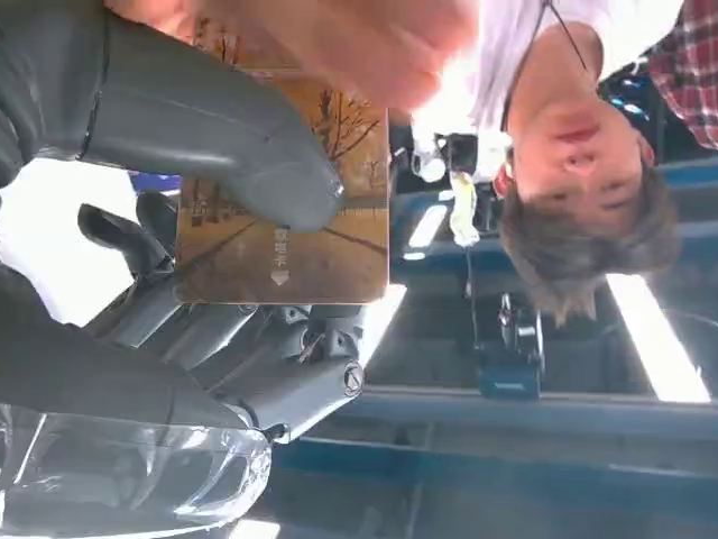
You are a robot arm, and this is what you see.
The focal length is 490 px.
the card at (331, 268) depth value (centimetres):
12.1
the point at (629, 481) depth value (centimetres):
183.8
the point at (470, 174) depth value (centimetres):
200.7
